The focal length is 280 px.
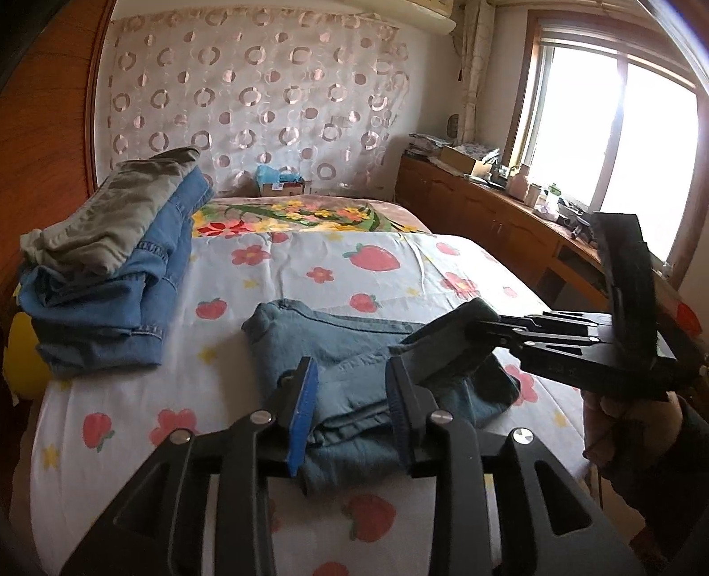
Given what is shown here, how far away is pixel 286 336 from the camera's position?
22.1 centimetres

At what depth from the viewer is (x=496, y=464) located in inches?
2.40

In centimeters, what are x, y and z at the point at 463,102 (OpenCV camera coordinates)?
(85.8, -146.6, 167.0)

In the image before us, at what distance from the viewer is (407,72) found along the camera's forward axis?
1648mm

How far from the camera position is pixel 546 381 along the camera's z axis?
24.8 cm

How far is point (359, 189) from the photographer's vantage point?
211.7 cm

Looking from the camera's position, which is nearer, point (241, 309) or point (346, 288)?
point (241, 309)

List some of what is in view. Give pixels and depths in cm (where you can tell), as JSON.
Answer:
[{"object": "folded teal pants", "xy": [337, 356]}, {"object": "strawberry-print sheet", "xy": [400, 275], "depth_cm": 37.4}]

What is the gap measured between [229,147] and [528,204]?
1998 millimetres

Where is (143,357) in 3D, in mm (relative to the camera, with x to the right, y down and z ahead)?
(-176, 57, 174)

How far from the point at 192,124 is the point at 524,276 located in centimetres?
225.5

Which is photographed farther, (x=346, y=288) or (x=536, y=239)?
(x=536, y=239)

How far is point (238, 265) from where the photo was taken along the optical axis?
12.98 inches

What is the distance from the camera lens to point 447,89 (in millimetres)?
1831

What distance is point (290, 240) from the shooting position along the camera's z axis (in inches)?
15.95

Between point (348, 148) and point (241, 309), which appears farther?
point (348, 148)

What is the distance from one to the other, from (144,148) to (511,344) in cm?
216.6

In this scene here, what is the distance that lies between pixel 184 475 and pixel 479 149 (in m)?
2.182
